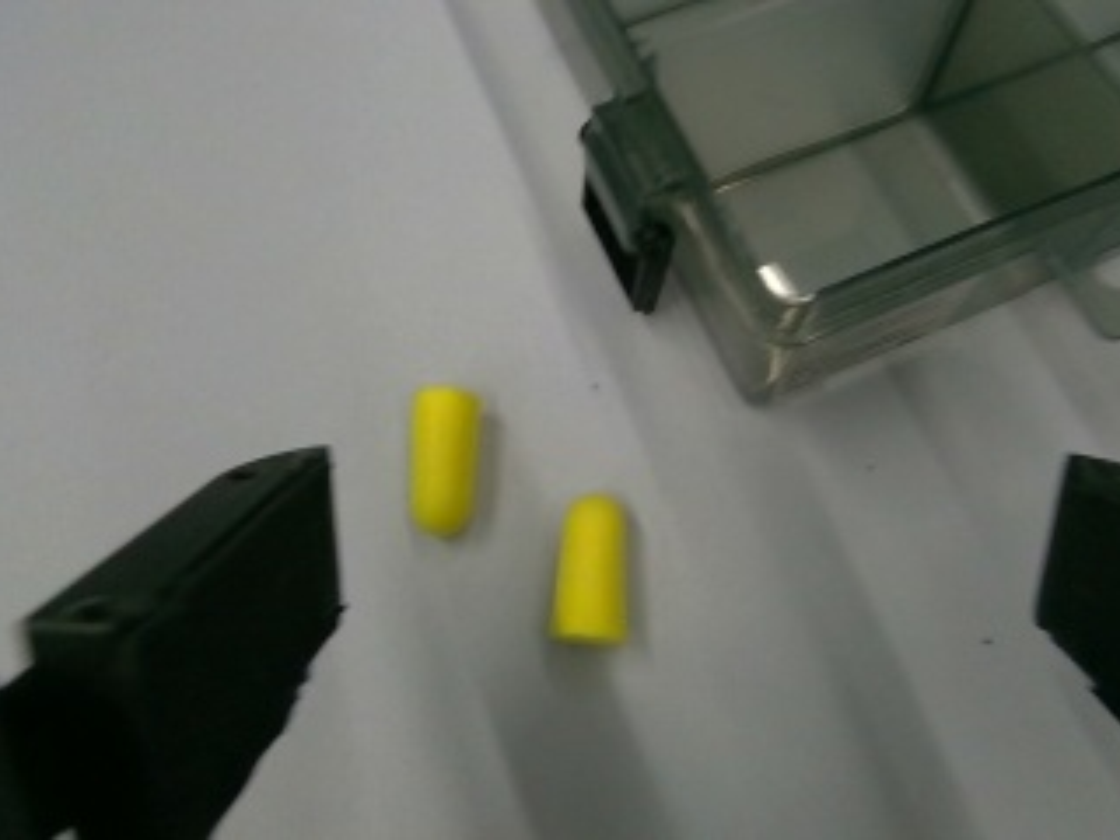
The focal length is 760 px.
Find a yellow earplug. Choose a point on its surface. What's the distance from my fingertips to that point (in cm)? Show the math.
Where the fingertips would meet: at (671, 464), depth ≈ 11.2 cm
Yellow earplug: at (446, 411), depth ≈ 13.1 cm
Ahead = object depth - fingertip depth = 13.1 - 11.2 = 1.9 cm
Right of the fingertips ≈ -3.7 cm
Down from the fingertips ≈ -0.8 cm
Straight-line distance = √(ahead² + right² + down²) = √(1.9² + (-3.7)² + (-0.8)²) = 4.2 cm
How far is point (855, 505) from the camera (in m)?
0.134
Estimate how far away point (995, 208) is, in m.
0.149
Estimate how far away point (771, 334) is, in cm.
10.8
